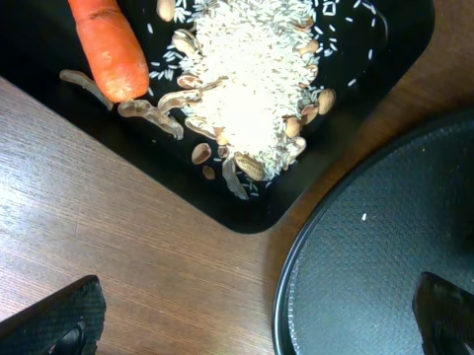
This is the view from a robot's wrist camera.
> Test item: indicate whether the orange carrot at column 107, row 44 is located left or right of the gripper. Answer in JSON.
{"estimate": "left"}
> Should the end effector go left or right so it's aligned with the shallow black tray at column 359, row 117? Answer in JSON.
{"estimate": "right"}
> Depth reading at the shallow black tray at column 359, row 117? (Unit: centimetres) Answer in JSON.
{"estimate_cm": 21.2}
